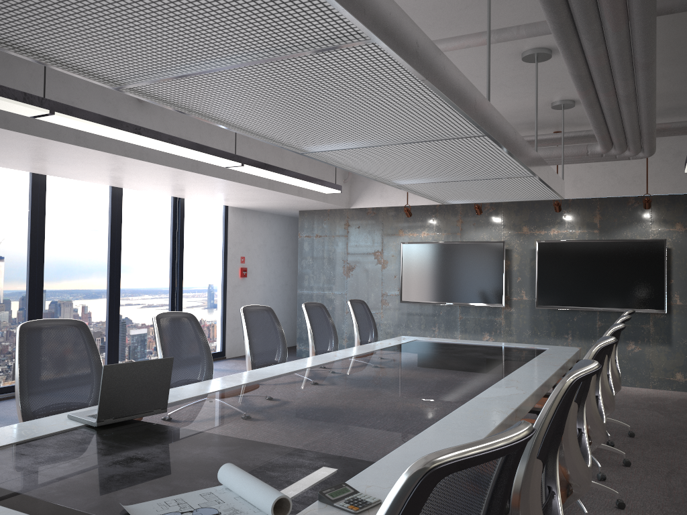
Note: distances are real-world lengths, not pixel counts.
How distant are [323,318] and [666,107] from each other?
177 inches

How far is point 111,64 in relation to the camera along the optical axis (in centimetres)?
251

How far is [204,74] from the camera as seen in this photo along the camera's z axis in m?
2.61

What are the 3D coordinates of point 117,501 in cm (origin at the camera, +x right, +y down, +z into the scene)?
(-68, 74, 180)

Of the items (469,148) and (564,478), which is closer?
(564,478)

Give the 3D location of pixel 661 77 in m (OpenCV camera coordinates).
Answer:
(3.01, -1.71, 5.64)

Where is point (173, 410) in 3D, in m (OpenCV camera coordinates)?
(-0.86, 0.77, 3.00)

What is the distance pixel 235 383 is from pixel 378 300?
604cm

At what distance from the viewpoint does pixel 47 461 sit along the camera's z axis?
217 cm

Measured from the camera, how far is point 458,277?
889 centimetres

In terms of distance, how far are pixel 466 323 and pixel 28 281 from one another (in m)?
5.91

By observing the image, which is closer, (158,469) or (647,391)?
(158,469)

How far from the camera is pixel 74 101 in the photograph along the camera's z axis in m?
5.21

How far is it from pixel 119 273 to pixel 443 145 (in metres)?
5.62

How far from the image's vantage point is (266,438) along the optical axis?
251 centimetres

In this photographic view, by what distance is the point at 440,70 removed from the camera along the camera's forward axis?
2.74 metres

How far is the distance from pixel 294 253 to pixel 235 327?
2.26 m

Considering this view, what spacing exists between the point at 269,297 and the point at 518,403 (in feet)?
26.8

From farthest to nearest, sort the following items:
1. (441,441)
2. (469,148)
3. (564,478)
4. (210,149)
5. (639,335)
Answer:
(639,335) → (210,149) → (469,148) → (564,478) → (441,441)

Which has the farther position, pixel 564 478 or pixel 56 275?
pixel 56 275

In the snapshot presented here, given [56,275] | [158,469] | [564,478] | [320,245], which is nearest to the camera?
[158,469]

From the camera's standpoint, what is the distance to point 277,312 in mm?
11312

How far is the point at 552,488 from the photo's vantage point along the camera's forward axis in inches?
83.3
